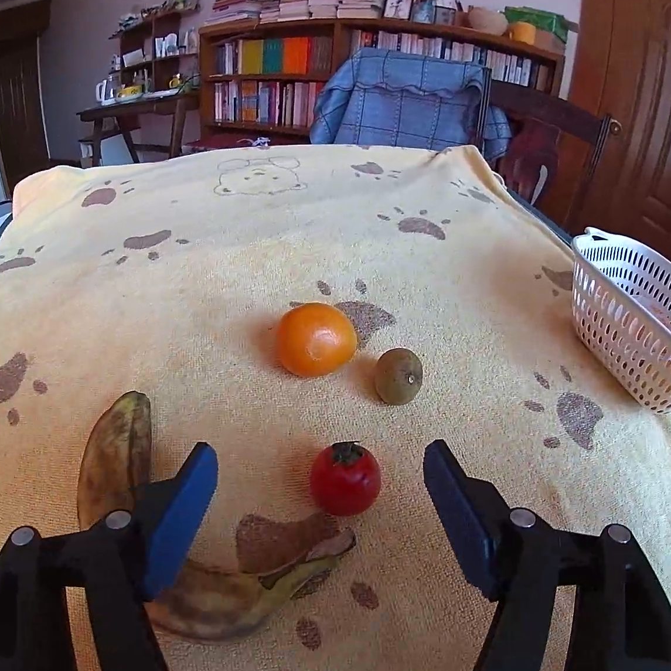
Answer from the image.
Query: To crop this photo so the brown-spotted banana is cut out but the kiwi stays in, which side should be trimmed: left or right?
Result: left
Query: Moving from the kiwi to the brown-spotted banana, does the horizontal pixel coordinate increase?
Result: no
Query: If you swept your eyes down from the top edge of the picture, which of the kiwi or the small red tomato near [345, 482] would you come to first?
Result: the kiwi
